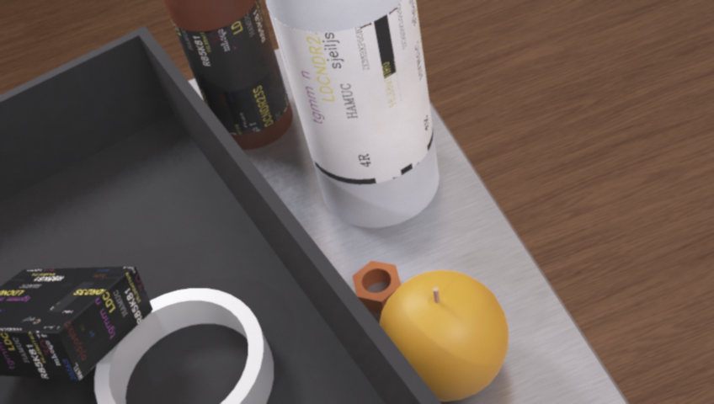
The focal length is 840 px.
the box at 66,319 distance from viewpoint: 413 mm.
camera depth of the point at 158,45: 547 mm.
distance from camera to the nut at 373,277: 482 mm.
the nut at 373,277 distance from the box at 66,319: 168 mm.
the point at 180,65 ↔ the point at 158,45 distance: 1625 mm.
